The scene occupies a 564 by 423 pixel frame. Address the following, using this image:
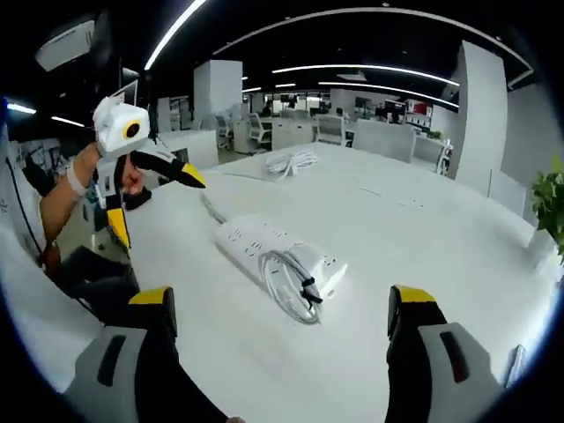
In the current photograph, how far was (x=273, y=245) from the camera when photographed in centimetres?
27.4

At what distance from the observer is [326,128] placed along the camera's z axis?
241.6 cm

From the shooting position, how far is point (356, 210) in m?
0.405

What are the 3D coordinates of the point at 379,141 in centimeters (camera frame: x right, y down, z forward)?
(67.3, -48.3, 109.9)

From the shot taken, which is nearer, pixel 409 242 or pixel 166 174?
pixel 166 174

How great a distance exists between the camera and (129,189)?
228mm

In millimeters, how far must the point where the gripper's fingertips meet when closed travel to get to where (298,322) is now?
94

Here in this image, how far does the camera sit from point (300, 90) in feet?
15.536

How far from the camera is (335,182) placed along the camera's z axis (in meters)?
0.546

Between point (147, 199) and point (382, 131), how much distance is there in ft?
4.428

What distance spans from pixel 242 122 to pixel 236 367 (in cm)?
392.7

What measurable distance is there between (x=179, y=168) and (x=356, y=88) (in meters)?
6.032

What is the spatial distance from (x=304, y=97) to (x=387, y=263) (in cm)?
564.2

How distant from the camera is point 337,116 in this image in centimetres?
218.4

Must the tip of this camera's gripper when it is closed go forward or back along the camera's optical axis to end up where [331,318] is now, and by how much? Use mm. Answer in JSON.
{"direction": "forward", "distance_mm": 61}

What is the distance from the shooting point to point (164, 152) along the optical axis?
238mm

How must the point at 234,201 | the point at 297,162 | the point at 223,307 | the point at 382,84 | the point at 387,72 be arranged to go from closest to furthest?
the point at 223,307 → the point at 234,201 → the point at 297,162 → the point at 387,72 → the point at 382,84

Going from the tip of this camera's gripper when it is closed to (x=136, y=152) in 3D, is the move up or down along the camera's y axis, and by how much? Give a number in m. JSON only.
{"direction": "up", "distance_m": 0.143}

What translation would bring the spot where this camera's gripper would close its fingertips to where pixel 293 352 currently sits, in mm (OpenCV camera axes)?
(0, 92, 27)

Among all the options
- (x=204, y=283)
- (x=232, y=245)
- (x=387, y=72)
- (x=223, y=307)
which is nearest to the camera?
(x=223, y=307)

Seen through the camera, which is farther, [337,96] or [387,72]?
[337,96]

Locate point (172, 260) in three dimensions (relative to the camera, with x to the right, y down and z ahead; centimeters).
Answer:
(-18.3, 8.2, 26.4)

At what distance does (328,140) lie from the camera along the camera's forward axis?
249.8cm

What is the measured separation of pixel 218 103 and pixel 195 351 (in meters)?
5.102

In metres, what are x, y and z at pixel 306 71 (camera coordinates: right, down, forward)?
(0.698, -4.030, 4.248)

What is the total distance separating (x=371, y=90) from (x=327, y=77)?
1395 millimetres

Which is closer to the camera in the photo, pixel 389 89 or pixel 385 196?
pixel 385 196
